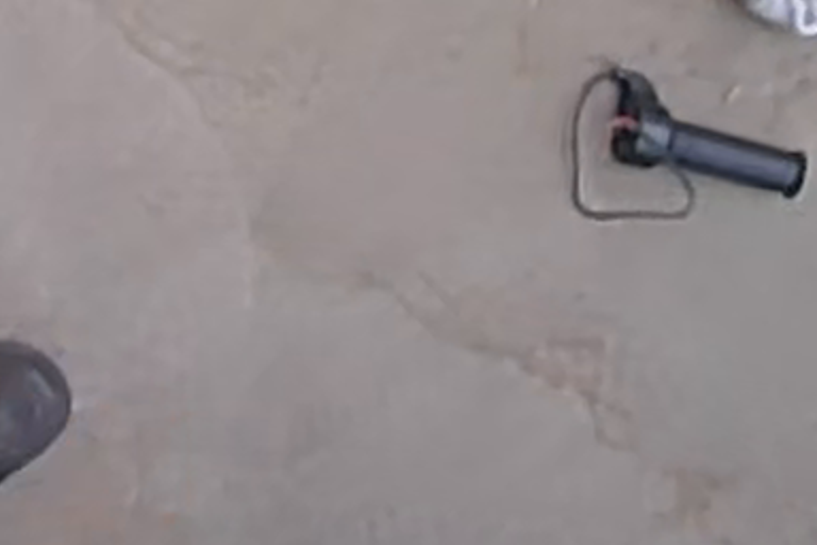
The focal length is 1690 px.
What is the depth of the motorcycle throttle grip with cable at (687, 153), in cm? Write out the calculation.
Endpoints: (576, 94), (794, 200)
Physical size ≈ 17.2 cm
Size in pixels = √((794 - 576)² + (200 - 94)²) = 242 px
Distance = focal length × physical size / size in pixels = 1690 × 17.2 / 242 = 120.1 cm
